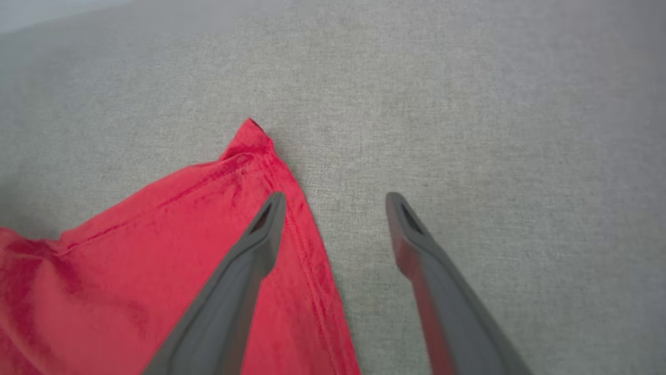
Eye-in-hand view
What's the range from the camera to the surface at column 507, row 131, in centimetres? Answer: The surface at column 507, row 131 sits about 18.4 centimetres away.
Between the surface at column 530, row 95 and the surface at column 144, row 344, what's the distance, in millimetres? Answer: Straight line: 328 millimetres.
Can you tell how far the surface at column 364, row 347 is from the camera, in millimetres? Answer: 154 millimetres, roughly.
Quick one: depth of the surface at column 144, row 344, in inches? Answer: Its depth is about 6.4 inches.
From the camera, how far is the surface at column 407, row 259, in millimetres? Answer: Approximately 86 millimetres.
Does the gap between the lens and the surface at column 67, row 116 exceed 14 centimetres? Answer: yes
